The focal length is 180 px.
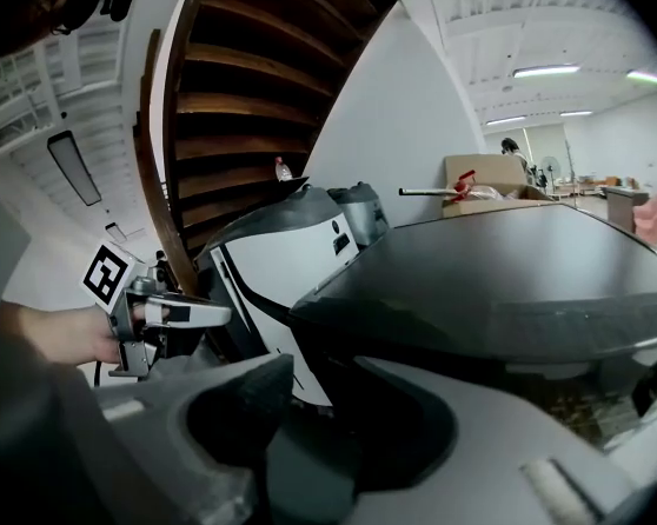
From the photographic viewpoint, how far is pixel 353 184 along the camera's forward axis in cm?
156.8

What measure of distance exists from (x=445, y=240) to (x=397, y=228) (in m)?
0.277

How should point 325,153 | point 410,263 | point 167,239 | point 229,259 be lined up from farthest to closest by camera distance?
point 325,153 > point 167,239 > point 229,259 > point 410,263

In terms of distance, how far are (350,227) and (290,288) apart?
0.726 metres

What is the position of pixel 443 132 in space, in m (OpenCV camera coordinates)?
(0.869, -0.983, 1.049)

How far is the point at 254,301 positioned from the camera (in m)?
0.576

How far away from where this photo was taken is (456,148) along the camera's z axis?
3.463 ft

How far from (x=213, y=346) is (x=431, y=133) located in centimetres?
279.4

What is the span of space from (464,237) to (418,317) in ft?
0.899

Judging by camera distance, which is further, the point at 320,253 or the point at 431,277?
the point at 320,253

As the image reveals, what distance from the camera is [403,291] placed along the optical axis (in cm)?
23.0

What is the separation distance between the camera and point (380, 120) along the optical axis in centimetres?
121.8

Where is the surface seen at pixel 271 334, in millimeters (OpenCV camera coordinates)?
(-209, 266, 603)

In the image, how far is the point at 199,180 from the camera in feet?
3.472

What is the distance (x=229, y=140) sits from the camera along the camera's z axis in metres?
1.010

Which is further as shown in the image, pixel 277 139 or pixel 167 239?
pixel 277 139

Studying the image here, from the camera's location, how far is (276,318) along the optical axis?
562mm

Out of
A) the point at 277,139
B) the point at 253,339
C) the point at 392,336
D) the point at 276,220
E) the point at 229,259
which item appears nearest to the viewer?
the point at 392,336

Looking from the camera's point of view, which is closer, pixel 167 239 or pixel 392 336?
pixel 392 336

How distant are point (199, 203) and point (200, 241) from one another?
36.8cm

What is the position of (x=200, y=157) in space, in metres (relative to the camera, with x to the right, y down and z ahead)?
(-0.801, -0.681, 0.885)

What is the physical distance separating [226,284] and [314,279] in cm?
35.3

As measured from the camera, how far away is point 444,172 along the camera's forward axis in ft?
3.836
